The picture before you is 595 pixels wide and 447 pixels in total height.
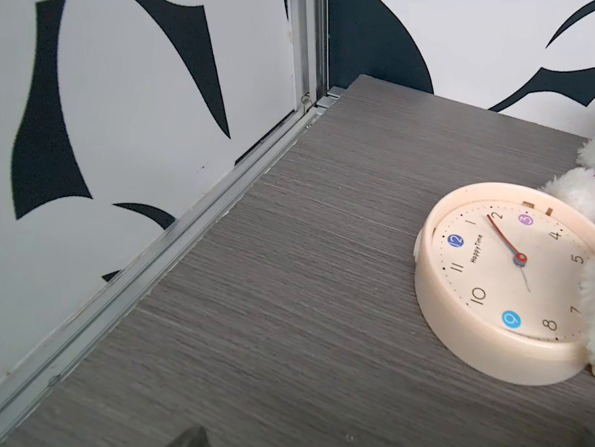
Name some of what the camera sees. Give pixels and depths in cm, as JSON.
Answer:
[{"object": "clock", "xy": [507, 280], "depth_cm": 18.2}]

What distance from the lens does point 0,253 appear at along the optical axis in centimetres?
25.9

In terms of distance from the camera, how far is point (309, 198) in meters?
0.293

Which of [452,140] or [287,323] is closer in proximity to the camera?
[287,323]

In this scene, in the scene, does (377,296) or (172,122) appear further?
(172,122)

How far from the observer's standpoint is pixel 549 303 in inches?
6.61

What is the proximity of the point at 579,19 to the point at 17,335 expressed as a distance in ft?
1.613

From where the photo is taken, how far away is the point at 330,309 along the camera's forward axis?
8.72 inches

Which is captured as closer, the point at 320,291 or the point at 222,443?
the point at 222,443

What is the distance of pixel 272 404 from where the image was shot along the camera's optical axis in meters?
0.185

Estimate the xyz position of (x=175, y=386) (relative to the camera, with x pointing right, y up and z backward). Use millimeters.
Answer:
(-56, -74, -197)

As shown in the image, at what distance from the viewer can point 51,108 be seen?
0.851 feet

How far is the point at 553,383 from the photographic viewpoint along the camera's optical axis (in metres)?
0.170

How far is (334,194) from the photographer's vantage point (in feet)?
0.971

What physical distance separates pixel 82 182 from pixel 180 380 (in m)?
0.155

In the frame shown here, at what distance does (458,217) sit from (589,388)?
0.376ft

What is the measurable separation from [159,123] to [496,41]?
1.048 feet

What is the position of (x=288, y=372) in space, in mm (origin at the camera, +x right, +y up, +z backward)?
(-3, -71, -196)
